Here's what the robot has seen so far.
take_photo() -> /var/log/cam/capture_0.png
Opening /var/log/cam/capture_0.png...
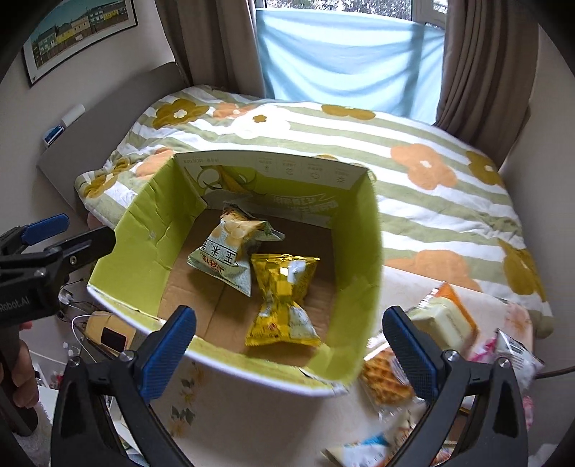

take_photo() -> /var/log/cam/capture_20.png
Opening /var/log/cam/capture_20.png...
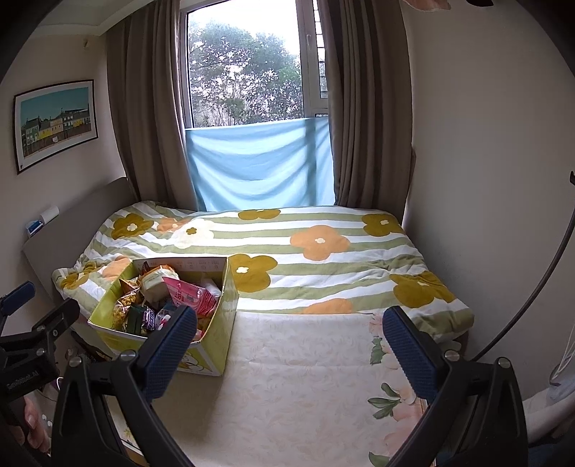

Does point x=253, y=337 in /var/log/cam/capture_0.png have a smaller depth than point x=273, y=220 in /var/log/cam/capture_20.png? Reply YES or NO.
YES
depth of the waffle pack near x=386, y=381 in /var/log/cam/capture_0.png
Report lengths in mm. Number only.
202
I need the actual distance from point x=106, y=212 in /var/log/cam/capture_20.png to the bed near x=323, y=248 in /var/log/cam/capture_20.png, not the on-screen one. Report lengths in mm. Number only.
1457
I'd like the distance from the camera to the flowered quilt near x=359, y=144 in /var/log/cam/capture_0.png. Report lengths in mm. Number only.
752
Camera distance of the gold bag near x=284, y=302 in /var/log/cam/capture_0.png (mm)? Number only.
239
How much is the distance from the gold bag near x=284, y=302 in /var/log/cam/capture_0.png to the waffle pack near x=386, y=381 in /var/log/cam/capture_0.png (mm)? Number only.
157
